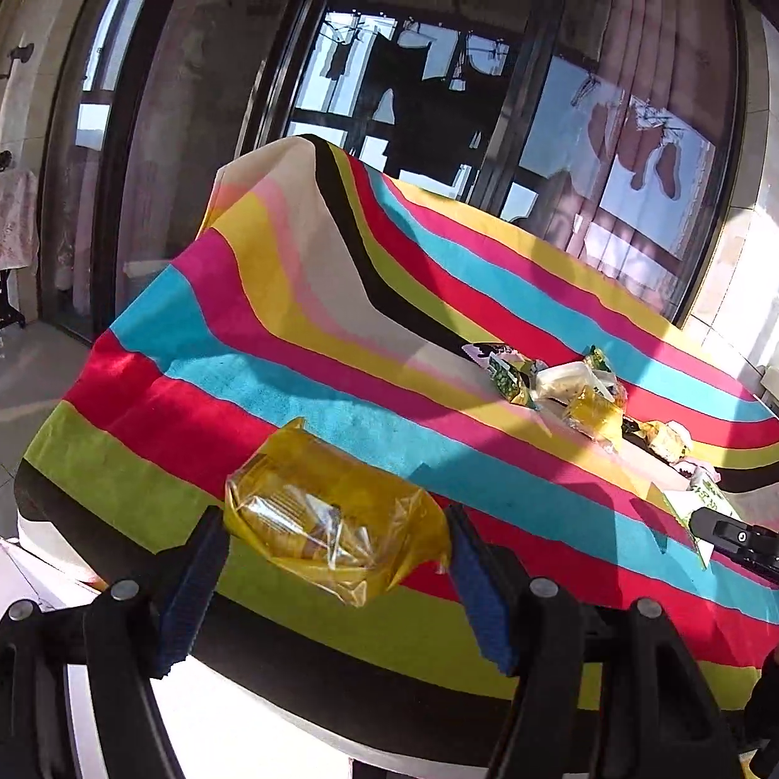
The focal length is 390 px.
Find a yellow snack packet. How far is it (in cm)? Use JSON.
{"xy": [339, 522], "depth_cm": 8.8}
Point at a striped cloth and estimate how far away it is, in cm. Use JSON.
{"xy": [328, 294], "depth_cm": 36.4}
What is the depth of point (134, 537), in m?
0.140
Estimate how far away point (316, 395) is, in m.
0.263
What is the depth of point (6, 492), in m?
0.761
